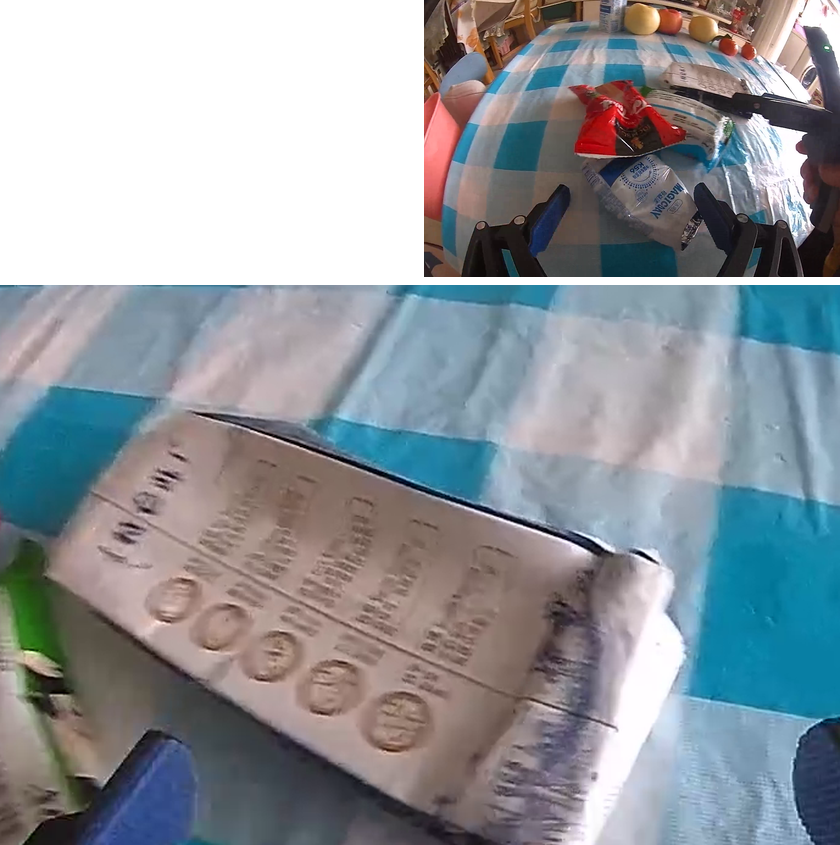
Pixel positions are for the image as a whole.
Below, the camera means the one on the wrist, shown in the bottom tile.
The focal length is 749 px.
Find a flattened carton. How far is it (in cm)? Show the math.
Position in the image: (380, 629)
Edges: (297, 745), (443, 493)
Span in pixels = sqrt((443 - 297)^2 + (745 - 493)^2) = 291 px
Actual span ≈ 5.4 cm
Depth = focal length * actual span / span in pixels = 749 * 5.4 / 291 = 13.9 cm
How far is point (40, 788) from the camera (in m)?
0.12
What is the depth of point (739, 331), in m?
0.21
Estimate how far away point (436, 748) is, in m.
0.12
